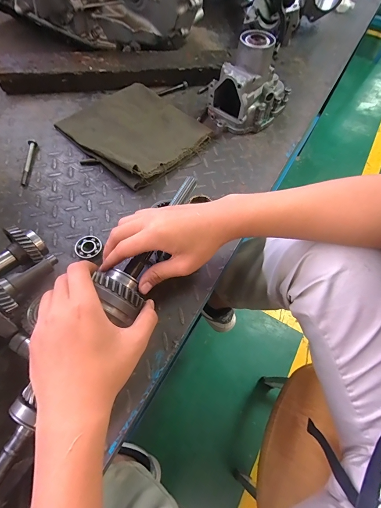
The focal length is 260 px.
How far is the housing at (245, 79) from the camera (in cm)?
52.3
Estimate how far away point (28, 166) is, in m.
0.464
